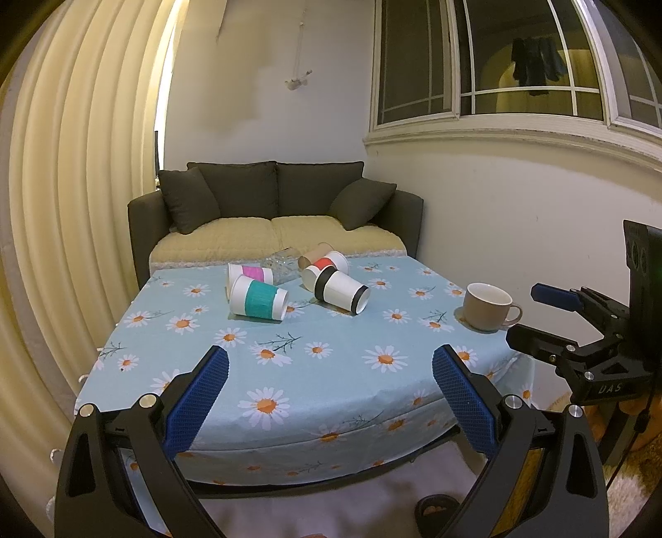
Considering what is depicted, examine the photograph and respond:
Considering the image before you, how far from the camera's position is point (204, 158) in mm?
1327

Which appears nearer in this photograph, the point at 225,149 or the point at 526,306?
the point at 526,306

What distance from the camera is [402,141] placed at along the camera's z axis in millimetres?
1228

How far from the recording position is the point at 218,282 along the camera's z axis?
0.557 m

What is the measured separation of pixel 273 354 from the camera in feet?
1.167

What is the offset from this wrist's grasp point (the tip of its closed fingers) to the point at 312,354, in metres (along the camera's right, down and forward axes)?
(-0.029, 0.078, 0.232)

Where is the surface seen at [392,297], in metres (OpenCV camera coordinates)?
(0.130, 0.043, 0.549)

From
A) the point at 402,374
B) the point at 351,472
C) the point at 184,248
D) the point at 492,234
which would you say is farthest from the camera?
the point at 184,248

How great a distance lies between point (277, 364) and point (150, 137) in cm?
173.1

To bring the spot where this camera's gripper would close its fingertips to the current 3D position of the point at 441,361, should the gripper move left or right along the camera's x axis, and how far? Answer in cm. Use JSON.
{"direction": "right", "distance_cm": 4.9}

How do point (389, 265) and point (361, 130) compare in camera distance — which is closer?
point (389, 265)

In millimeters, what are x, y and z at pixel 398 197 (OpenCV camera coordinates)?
(324, -391, 1180)

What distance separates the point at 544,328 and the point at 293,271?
2.539 ft

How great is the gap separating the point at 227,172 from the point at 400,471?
60.21 inches

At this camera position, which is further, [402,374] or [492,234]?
[492,234]

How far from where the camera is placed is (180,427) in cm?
6.5

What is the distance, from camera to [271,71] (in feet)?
3.975

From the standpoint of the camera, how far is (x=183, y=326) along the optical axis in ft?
1.273

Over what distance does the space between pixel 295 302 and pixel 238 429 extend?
11.63 inches

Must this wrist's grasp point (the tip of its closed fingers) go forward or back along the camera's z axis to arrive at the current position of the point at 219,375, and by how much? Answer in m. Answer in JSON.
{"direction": "back", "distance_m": 0.031}

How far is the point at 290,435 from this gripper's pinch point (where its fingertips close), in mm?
207

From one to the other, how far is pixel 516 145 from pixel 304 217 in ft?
3.631

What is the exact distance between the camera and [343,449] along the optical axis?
12.20 inches

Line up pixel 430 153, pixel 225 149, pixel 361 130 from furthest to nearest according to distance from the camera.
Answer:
pixel 361 130 > pixel 225 149 > pixel 430 153

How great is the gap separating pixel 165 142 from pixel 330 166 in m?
1.097

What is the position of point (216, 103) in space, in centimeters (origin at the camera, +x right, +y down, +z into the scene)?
(-72.4, -108.8, 120.5)

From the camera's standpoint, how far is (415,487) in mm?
463
